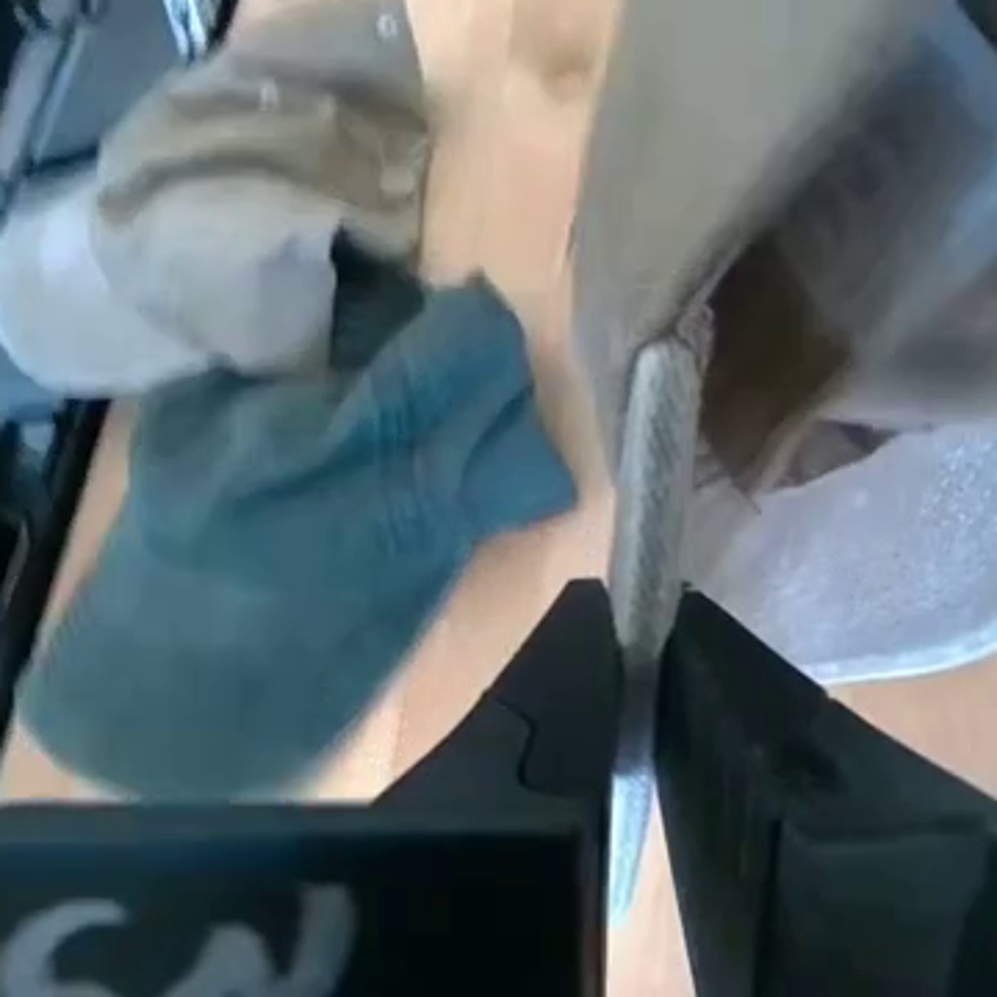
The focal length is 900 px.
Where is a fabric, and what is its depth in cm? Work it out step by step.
Position in the image: (322, 486)
Endpoints: (56, 756), (502, 305)
Size in pixels = sqrt((502 - 56)^2 + (756 - 305)^2) = 634 px
Real size: about 20.5 cm
Distance = focal length * real size / size in pixels = 900 * 20.5 / 634 = 29.1 cm
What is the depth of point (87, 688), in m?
0.291
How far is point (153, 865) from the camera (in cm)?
3.4
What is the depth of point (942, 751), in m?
0.230
